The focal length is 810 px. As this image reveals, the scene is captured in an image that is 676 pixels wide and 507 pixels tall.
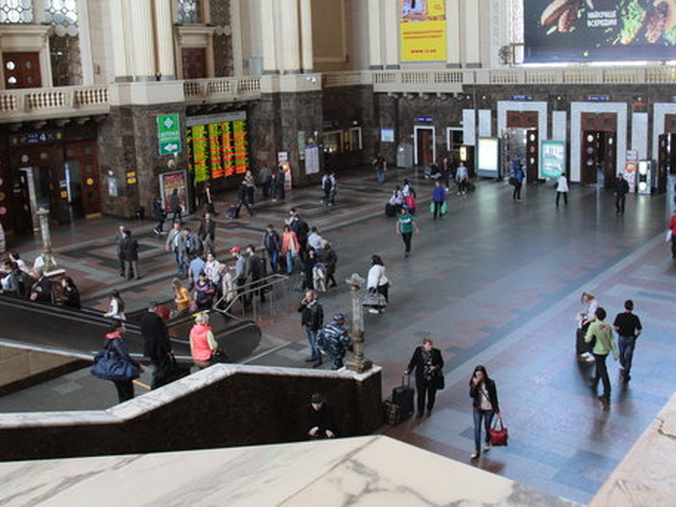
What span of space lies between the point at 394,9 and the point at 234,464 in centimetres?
3602

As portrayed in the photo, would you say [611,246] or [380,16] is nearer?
[611,246]

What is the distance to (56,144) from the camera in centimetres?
2749

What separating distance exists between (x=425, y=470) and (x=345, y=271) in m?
17.3

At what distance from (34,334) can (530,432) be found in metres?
6.90

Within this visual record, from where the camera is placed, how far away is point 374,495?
2959 mm

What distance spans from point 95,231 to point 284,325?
41.3 feet

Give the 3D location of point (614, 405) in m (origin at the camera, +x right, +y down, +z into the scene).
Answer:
(4.03, 2.22, 11.99)

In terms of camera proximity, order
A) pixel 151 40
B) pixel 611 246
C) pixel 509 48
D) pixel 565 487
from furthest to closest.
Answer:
pixel 509 48, pixel 151 40, pixel 611 246, pixel 565 487

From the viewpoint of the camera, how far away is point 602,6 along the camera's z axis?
31.4m

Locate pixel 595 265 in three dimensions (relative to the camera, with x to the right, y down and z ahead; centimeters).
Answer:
(624, 29, 1994)

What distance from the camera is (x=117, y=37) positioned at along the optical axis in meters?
27.7

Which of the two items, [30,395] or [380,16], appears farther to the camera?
[380,16]

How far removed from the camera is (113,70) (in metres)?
28.5

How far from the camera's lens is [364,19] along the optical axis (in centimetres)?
3898

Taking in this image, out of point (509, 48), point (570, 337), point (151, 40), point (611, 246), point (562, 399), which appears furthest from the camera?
point (509, 48)

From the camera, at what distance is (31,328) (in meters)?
11.0

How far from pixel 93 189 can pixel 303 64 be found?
33.6 feet

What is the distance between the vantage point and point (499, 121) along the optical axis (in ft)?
112

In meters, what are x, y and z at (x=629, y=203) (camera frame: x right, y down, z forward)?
(10.06, -1.74, 28.41)

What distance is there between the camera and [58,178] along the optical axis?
27741mm

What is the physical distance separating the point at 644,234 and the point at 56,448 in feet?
65.1

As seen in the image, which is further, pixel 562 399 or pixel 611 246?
pixel 611 246
